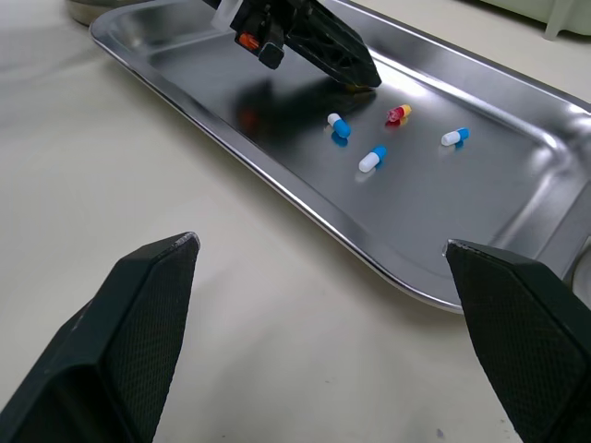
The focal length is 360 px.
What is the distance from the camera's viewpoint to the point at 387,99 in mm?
254

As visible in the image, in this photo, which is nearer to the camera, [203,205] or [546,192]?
[203,205]

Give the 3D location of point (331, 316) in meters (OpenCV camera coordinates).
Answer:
(0.013, 0.035, 0.135)

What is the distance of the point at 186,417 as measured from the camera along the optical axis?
108 mm

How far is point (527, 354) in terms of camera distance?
0.068 m

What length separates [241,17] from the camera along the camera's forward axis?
229 millimetres

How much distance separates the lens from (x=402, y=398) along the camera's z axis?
4.61 inches

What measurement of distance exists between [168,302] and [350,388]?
0.071m

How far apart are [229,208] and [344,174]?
64 millimetres

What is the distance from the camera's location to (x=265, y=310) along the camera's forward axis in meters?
0.134

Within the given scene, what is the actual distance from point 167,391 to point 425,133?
0.208m

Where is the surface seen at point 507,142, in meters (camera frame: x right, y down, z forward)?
(0.136, -0.052, 0.231)

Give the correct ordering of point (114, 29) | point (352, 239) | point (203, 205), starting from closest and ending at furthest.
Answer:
point (352, 239) → point (203, 205) → point (114, 29)

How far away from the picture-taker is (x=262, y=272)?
0.146m

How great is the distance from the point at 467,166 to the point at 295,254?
0.122m

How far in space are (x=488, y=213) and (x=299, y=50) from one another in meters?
0.152

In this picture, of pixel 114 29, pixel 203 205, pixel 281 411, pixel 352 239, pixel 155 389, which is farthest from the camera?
pixel 114 29

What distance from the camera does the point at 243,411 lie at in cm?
11.1

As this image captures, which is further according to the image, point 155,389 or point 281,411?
point 281,411

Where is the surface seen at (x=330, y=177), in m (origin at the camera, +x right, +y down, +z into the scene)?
(0.017, -0.024, 0.189)

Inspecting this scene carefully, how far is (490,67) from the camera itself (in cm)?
24.9

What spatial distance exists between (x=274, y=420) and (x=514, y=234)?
139 millimetres
